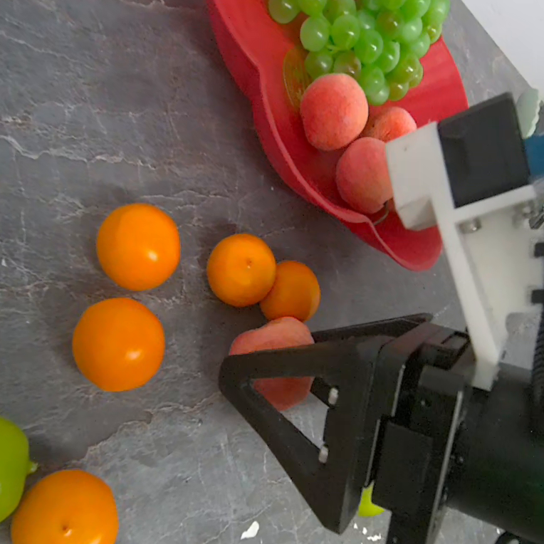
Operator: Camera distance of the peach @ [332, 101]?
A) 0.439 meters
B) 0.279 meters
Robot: B)
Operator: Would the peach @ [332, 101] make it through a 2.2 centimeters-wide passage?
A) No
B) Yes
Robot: A)
